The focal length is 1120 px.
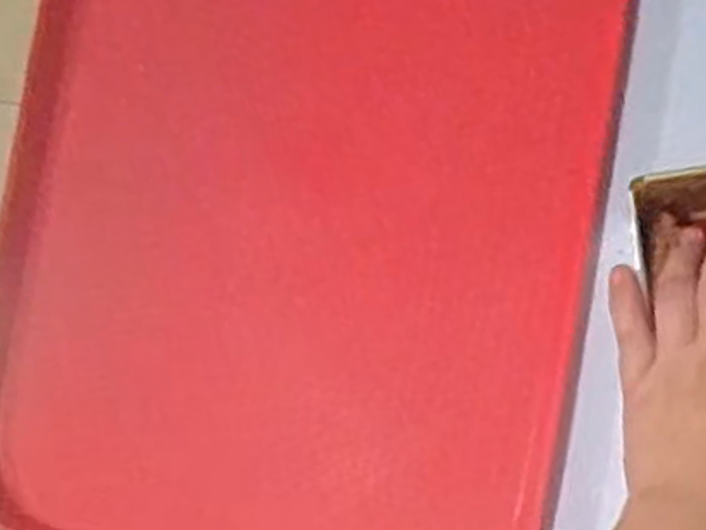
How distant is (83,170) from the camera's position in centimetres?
71.4

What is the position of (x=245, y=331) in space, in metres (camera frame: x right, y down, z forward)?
(-0.063, 0.042, 0.686)

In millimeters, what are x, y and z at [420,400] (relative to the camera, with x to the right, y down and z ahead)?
(41, 80, 652)

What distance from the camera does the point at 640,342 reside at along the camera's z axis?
52.5 centimetres

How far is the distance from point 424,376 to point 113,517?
20.1cm

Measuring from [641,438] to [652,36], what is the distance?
0.827 ft

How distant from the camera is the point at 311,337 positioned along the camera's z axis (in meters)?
0.679

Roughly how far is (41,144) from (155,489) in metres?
0.223

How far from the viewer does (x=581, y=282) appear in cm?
61.8

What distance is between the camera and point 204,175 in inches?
27.82

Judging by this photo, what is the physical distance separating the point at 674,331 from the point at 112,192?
1.185ft

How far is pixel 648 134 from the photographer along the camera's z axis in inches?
24.61

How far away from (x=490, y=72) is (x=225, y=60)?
16.4 cm

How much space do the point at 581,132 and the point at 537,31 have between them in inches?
2.57

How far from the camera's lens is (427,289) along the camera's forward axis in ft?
2.180

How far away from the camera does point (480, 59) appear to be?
66.7 cm

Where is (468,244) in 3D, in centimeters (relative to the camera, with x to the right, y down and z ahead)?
(6.9, -1.1, 65.9)

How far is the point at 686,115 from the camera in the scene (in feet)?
2.058
